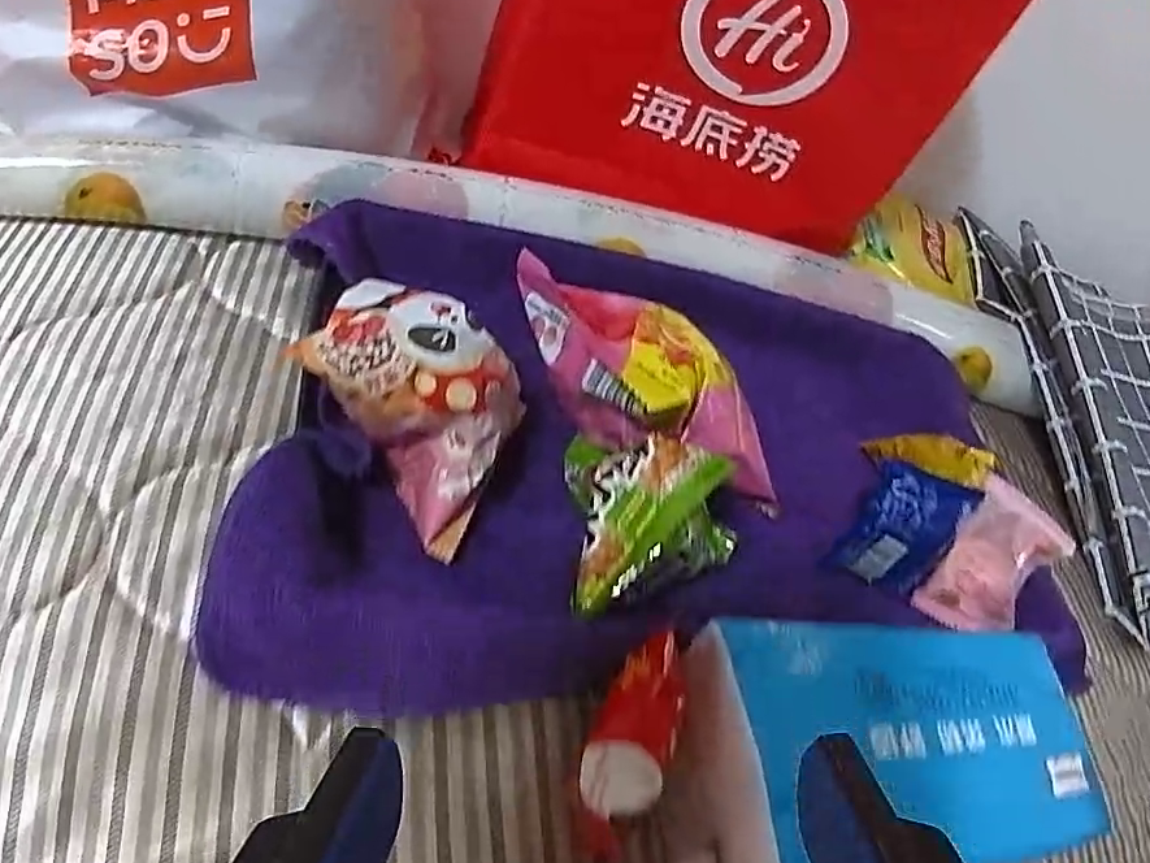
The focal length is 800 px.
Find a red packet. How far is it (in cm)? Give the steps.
Position in the image: (636, 737)
Edge pixels: (589, 728), (674, 752)
Span in the image = √((674 - 589)² + (752 - 728)²) = 88 px
Physical span ≈ 2.3 cm
Distance = focal length × physical span / span in the image = 800 × 2.3 / 88 = 20.9 cm
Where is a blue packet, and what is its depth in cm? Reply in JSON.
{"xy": [897, 516], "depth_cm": 31.2}
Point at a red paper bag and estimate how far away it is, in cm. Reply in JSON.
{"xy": [741, 22], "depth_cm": 32.7}
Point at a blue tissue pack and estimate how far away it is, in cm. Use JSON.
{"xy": [949, 750], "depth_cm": 22.4}
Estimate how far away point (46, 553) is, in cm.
21.7
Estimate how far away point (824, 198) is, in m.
0.41
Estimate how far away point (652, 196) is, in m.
0.41
